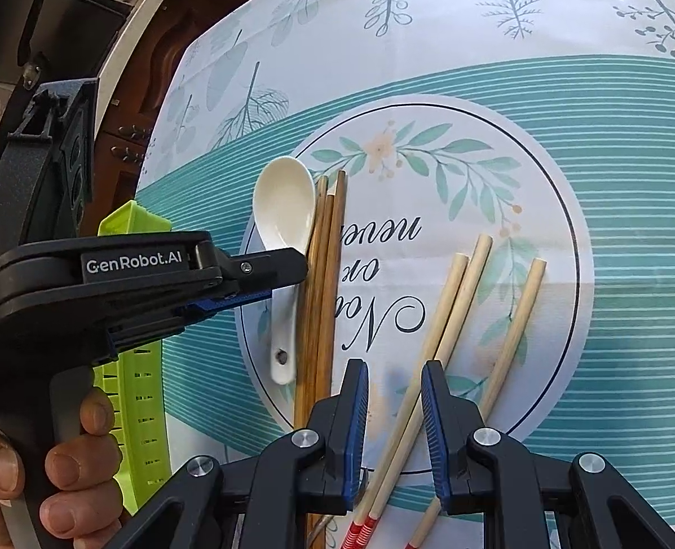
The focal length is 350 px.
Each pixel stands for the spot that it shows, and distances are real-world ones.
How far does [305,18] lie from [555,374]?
314mm

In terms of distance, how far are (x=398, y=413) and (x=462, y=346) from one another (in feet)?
0.14

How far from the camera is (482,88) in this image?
0.477ft

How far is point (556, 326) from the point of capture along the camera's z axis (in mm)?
115

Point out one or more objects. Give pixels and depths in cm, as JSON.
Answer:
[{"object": "pale chopsticks", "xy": [457, 319], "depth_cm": 13.8}, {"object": "patterned tablecloth", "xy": [660, 217], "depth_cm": 9.3}, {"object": "spoon", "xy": [282, 232], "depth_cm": 19.9}]

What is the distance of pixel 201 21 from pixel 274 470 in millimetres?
820

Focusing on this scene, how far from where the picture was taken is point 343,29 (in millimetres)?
211

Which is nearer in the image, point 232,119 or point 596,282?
point 596,282

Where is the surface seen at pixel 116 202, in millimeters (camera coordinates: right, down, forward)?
(-356, -114, 466)

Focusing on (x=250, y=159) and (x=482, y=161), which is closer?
(x=482, y=161)

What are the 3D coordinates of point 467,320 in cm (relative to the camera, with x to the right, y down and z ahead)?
(5.4, 1.9, 13.8)

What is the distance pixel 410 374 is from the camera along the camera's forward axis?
0.487 feet

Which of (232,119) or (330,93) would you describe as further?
(232,119)

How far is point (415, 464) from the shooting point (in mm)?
141

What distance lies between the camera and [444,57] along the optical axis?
0.16m

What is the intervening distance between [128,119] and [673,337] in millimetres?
686

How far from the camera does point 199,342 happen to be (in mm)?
248

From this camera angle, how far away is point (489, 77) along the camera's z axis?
5.65 inches
